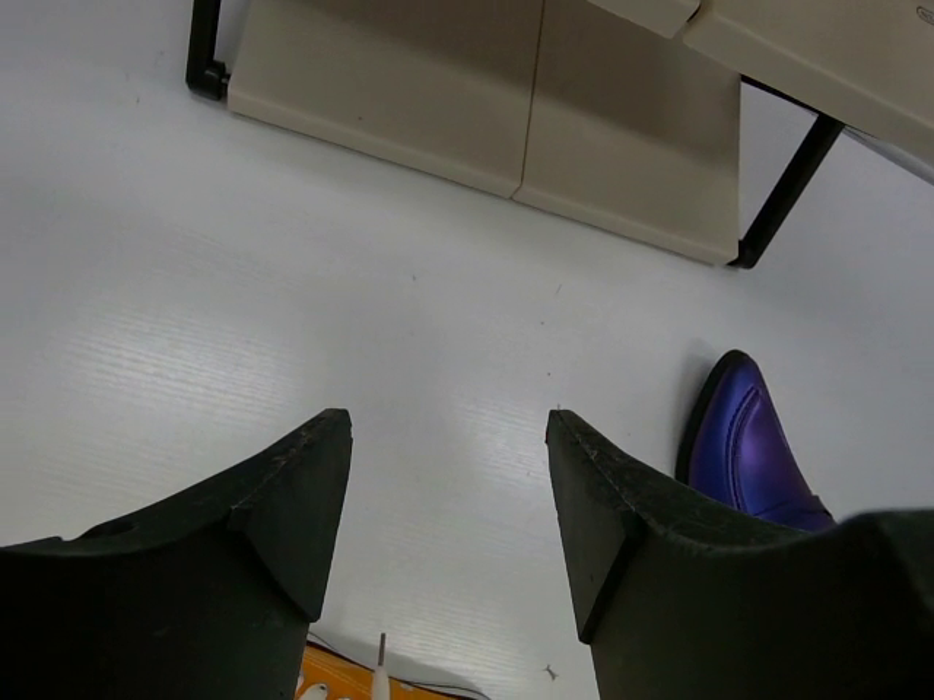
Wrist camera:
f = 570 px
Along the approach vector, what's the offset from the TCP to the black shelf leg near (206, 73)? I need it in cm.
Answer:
32.1
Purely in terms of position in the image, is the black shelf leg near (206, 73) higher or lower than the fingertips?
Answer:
higher
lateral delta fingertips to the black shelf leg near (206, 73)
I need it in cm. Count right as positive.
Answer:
-17.8
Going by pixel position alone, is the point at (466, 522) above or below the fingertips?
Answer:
below
